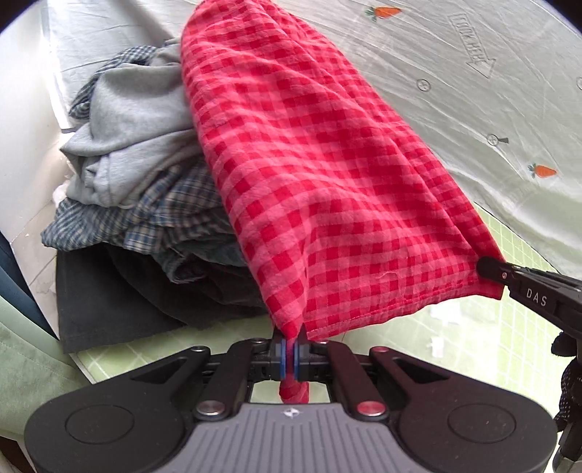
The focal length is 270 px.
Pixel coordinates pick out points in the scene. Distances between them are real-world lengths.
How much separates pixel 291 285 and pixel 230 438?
0.074 metres

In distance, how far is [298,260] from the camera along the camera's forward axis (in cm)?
11.8

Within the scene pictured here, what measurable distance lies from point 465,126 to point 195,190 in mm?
560

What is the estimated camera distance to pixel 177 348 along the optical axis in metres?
0.273

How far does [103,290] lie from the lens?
0.789 feet

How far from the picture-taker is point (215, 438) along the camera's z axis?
48mm

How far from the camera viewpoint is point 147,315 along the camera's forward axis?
24.8cm

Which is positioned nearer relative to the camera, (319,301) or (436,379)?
(436,379)

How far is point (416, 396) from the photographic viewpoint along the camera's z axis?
60mm

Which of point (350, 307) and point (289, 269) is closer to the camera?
point (289, 269)

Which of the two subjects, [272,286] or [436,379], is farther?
[272,286]

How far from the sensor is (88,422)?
1.69 inches

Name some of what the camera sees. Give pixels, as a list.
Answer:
- red checked garment (319, 175)

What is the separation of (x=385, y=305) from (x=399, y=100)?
0.509m

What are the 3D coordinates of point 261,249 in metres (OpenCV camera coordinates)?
(-0.013, -0.006, 0.116)

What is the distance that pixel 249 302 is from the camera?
0.261 metres

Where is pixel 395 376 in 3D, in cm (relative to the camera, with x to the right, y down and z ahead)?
(3.1, 3.3, 7.2)

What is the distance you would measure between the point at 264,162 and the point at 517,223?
25.82 inches
